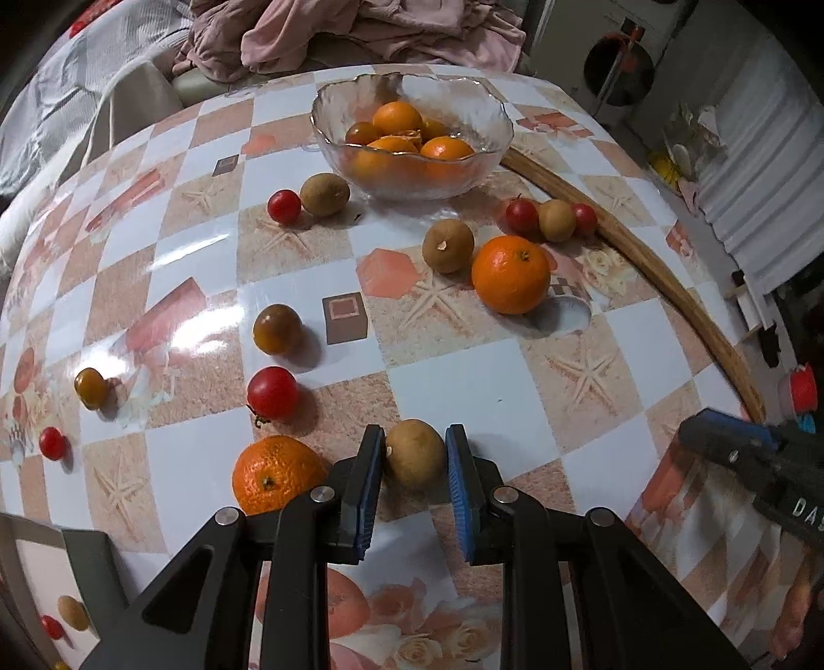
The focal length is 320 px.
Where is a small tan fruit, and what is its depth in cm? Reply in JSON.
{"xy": [447, 247], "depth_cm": 14.4}
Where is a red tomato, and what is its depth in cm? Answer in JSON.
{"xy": [284, 205], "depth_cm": 15.3}
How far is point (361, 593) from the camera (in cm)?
10.4
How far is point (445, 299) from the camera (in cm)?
15.7
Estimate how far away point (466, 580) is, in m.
0.11
